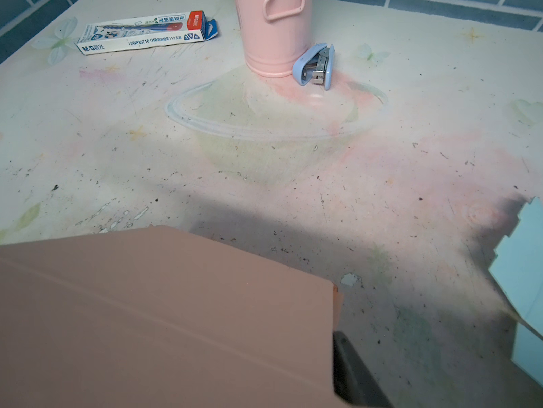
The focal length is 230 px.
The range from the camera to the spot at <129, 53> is 370 millimeters.
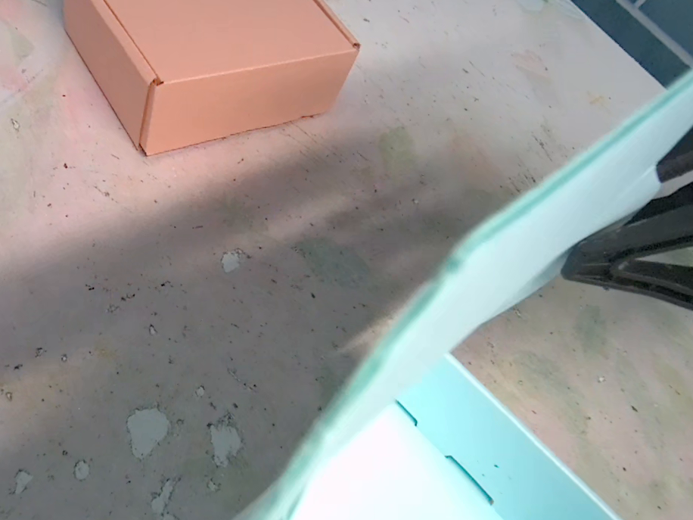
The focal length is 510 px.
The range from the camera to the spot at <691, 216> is 200 millimeters.
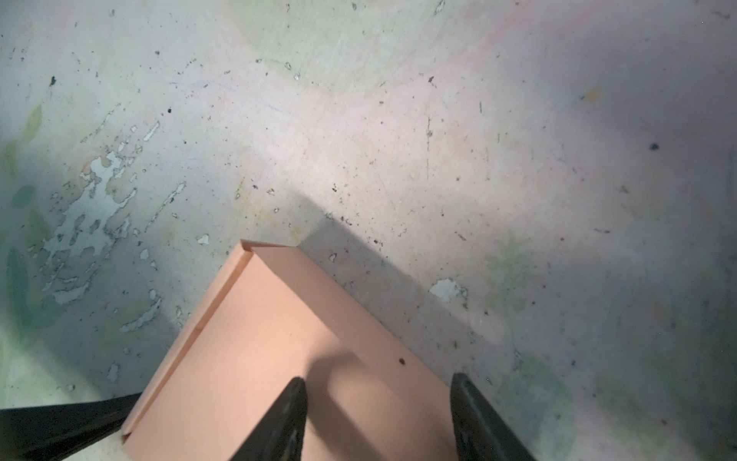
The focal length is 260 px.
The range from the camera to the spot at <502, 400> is 122 millimeters.
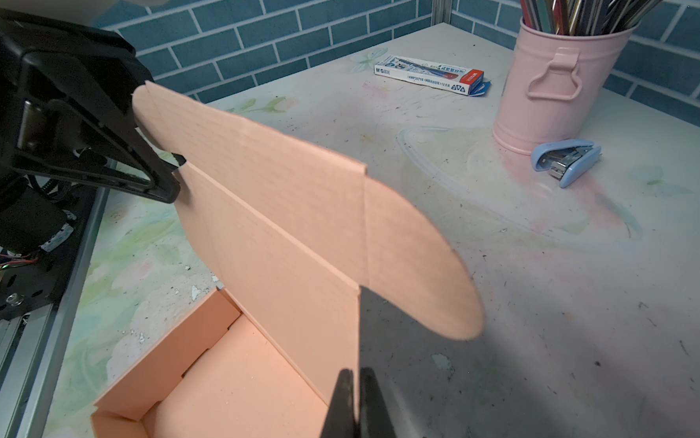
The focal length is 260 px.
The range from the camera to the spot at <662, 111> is 359 millimeters.
